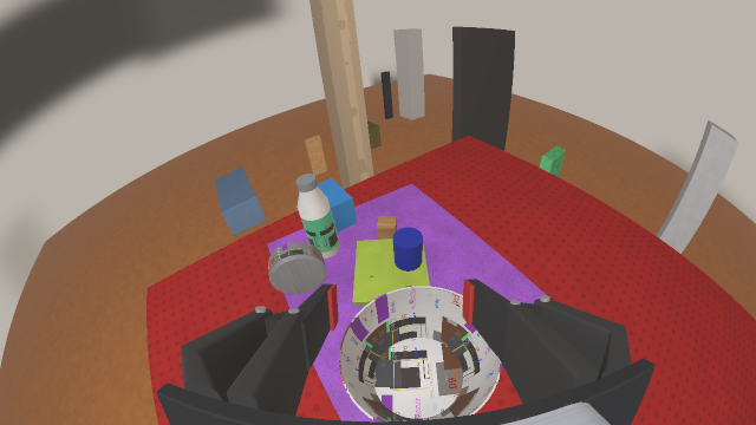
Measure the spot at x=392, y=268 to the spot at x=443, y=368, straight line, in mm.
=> 172
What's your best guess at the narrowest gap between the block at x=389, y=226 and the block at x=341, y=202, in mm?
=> 49
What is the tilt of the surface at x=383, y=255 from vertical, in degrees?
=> 90
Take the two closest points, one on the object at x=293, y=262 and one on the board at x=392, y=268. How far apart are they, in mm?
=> 42
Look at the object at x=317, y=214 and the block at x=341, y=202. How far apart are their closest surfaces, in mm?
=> 16
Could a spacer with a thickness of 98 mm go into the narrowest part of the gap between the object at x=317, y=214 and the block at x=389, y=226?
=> no
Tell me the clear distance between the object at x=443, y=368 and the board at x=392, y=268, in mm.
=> 47
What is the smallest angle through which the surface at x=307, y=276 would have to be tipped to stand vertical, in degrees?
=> 0
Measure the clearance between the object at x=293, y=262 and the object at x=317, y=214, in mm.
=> 28
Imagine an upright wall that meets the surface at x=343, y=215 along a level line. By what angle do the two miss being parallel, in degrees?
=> 0
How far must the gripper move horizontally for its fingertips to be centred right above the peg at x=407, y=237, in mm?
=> 193
